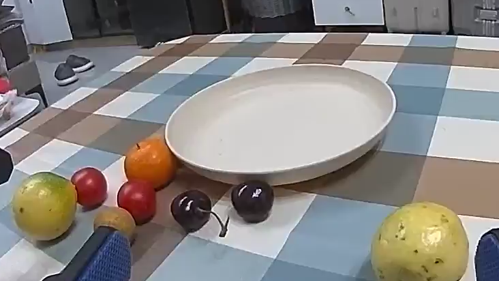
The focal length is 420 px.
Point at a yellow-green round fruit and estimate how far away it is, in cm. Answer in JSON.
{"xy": [421, 245], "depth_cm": 20.1}
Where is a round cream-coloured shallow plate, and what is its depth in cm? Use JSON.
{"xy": [281, 125], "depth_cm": 44.3}
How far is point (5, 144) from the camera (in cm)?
50.0
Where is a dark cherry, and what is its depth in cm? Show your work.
Pixel: (251, 199)
Edge pixels: (252, 179), (252, 222)
Size in the image = 222 - 179 = 43 px
Actual size ≈ 3.3 cm
Depth = focal length * actual size / size in the image = 420 * 3.3 / 43 = 32.2 cm
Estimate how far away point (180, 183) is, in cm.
36.9
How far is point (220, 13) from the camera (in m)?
2.775
